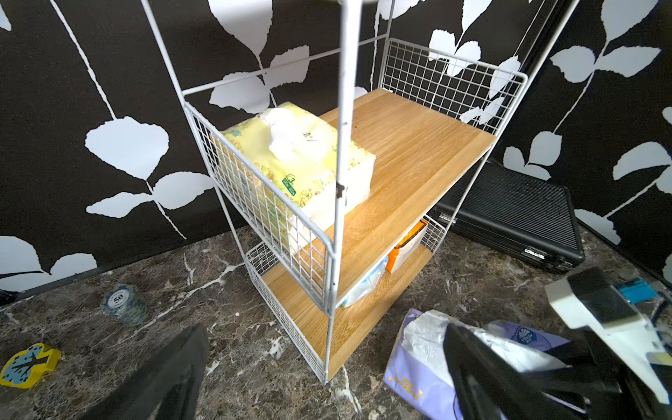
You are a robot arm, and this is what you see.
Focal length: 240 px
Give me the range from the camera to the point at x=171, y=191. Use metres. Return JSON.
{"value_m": 0.429}
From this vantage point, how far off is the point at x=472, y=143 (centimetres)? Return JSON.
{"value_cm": 28.2}
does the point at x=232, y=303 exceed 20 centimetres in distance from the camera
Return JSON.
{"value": true}
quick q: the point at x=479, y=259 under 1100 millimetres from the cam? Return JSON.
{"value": true}
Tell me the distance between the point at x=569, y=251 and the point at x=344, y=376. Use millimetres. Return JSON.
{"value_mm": 446}
